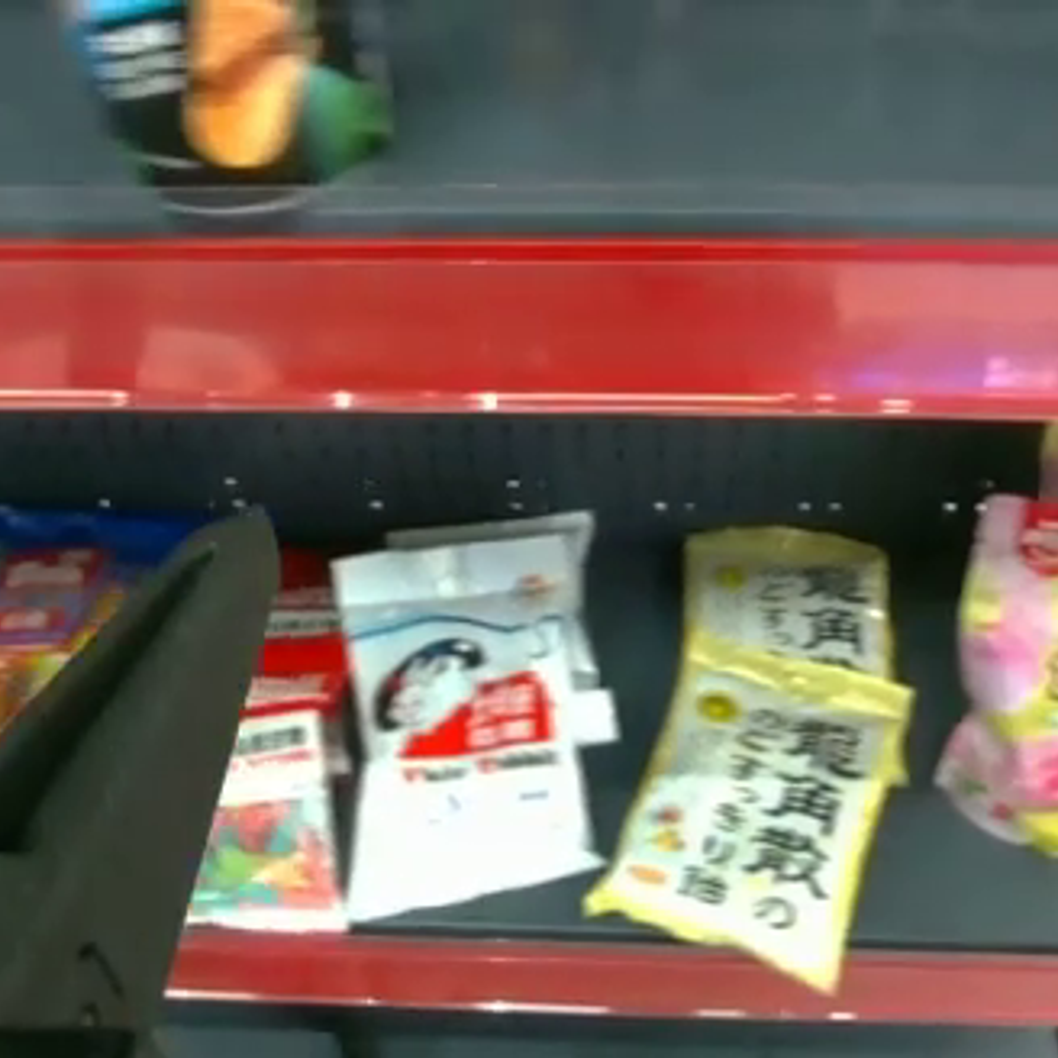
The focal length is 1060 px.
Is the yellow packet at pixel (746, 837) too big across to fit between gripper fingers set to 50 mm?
Yes.
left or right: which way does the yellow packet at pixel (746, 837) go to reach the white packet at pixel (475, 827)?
Left.
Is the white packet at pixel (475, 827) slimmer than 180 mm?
Yes.
